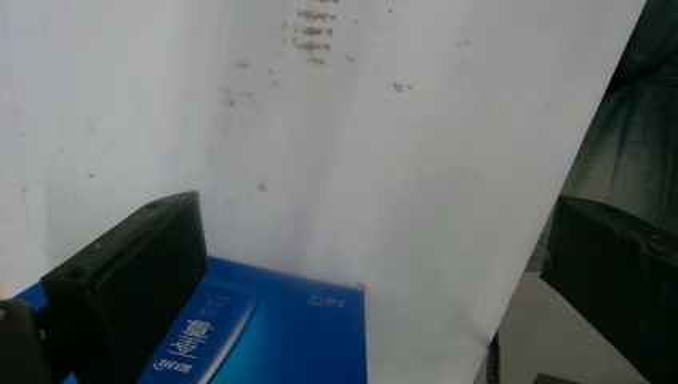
Q1. Give me the direct distance from point column 544, row 336 to the blue box seen at column 280, row 336. I need it in mm.
A1. approximately 1230 millimetres

Q2. The blue box seen at column 280, row 336 and point column 544, row 336: which of them is farther from the lens?
A2. point column 544, row 336

Q3. Guess how far point column 240, row 108 is from the lens. I need it in mm.
A3. approximately 288 millimetres

Q4. Can you estimate how far point column 523, row 356 is from point column 26, row 125 (mm)?
A4. approximately 1421 millimetres

Q5. How much farther than point column 26, row 125 is point column 523, row 356 from the camera (mm)?
A5. approximately 896 millimetres

Q6. Camera-to-point column 175, row 349 range (mm)?
A6. approximately 223 millimetres

